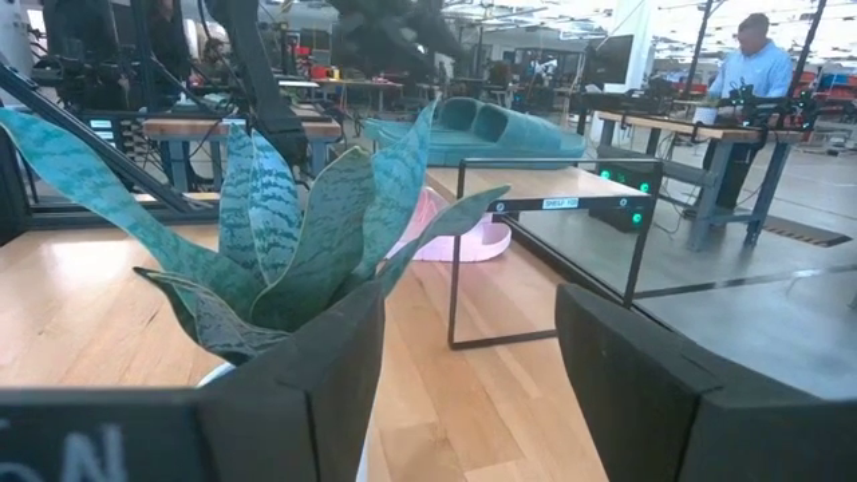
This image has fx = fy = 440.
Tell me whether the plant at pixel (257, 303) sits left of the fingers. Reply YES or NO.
YES.

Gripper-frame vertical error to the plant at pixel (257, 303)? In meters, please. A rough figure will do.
Down by 0.03 m.

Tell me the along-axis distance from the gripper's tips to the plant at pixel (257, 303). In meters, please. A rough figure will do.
~0.07 m.

